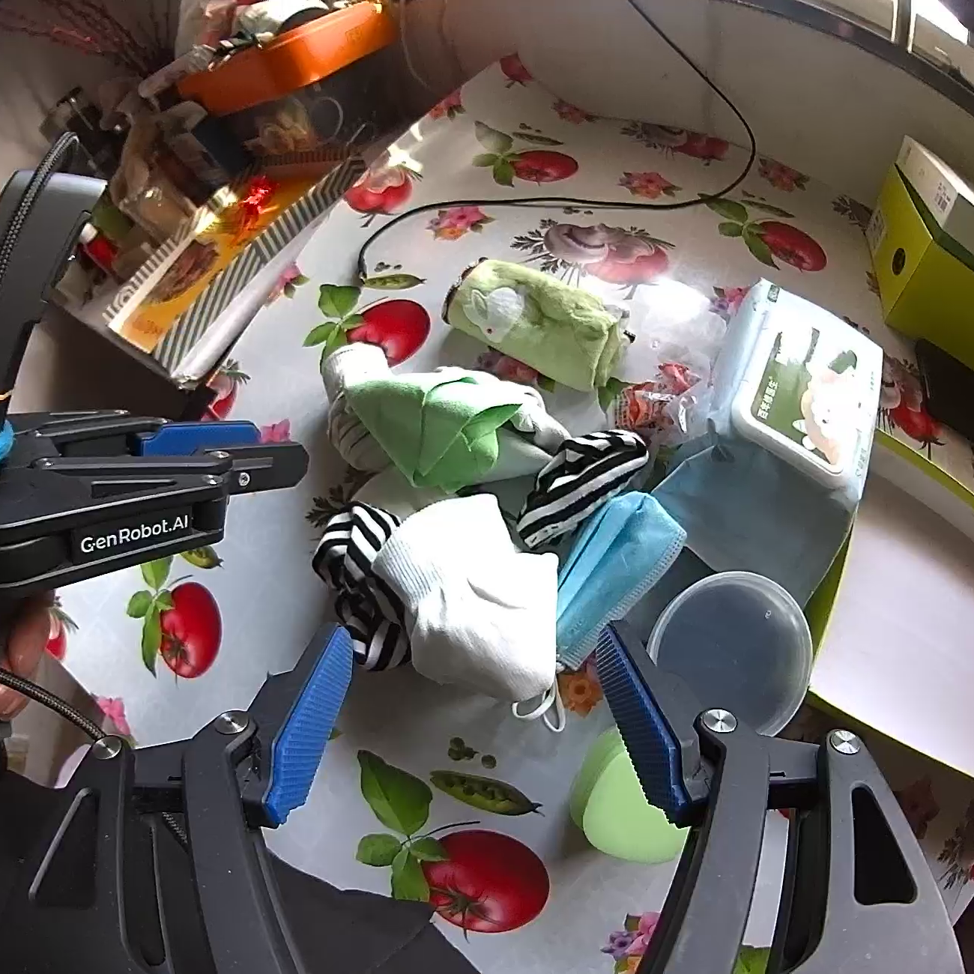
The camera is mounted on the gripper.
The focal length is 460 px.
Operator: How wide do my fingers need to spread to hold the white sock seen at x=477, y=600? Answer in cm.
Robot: 6.5 cm
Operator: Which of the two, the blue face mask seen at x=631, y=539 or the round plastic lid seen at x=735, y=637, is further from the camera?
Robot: the blue face mask
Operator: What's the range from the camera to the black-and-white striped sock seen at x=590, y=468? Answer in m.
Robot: 0.200 m
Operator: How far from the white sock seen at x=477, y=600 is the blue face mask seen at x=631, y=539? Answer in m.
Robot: 0.067 m
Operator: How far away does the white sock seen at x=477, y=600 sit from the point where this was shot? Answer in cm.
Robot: 17.2 cm
